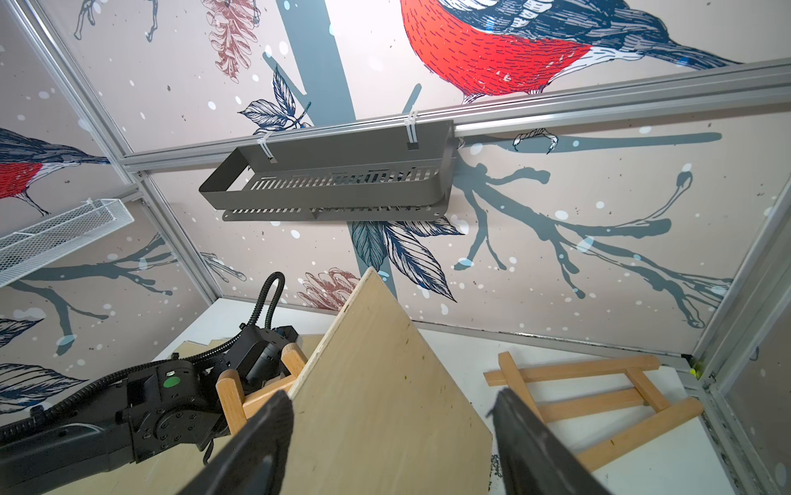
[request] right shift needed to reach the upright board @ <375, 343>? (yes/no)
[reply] no
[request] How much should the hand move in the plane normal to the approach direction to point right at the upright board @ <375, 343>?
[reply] left 1.9 cm, then down 11.3 cm
